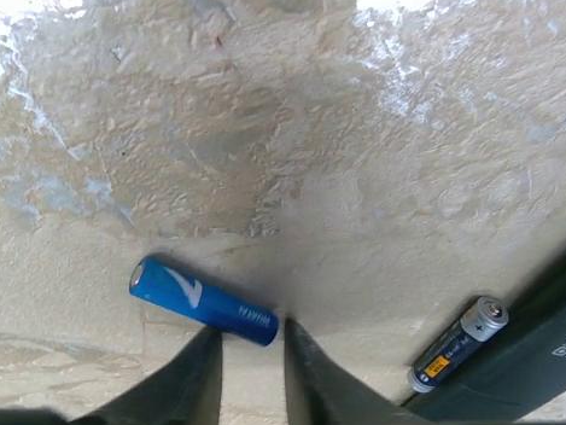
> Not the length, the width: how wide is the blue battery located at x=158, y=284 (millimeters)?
10 millimeters
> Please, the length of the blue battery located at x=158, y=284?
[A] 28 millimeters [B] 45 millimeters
B
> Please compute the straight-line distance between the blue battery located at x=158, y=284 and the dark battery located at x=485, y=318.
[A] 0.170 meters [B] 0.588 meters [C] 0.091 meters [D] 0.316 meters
C
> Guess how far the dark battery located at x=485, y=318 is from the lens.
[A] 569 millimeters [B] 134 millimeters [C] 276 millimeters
B
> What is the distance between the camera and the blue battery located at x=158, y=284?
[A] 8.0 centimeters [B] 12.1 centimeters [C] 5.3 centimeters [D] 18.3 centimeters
B
